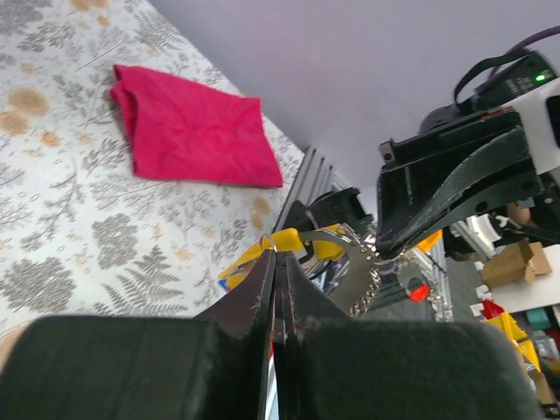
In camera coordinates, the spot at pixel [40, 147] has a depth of 39.0 cm.
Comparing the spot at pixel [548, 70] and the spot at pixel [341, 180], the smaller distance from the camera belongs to the spot at pixel [548, 70].
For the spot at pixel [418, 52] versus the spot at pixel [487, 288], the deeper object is the spot at pixel [487, 288].
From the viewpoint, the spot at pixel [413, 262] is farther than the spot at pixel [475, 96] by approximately 59.4 cm.
